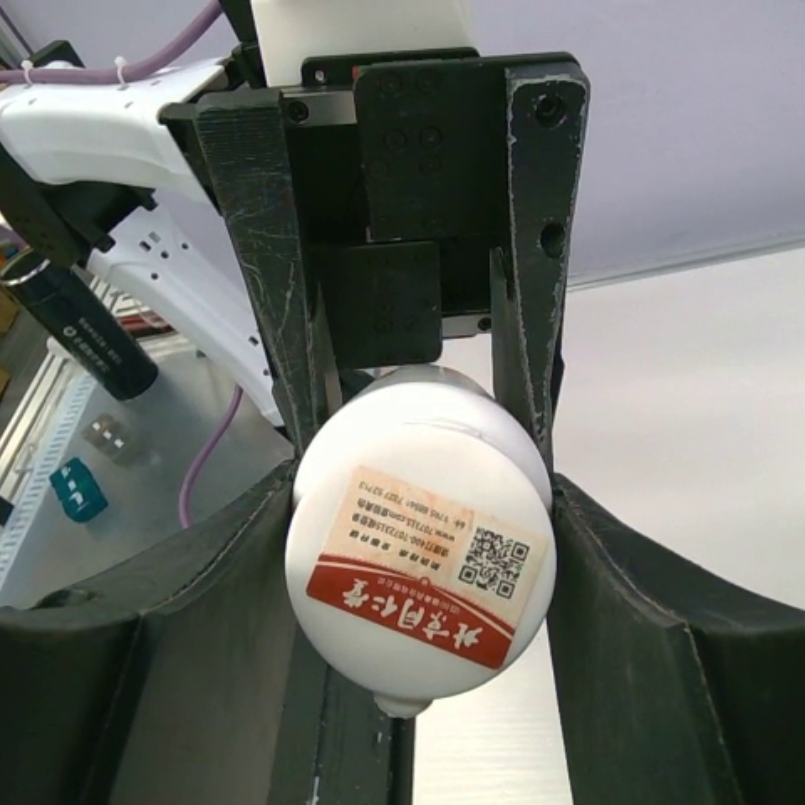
Query: Is the width of the white bottle seen at x=420, y=562 above 0.07 m? Answer yes or no.
Result: No
Query: How far into the scene is the white bottle seen at x=420, y=562, counting from the camera?
Result: 0.094 m
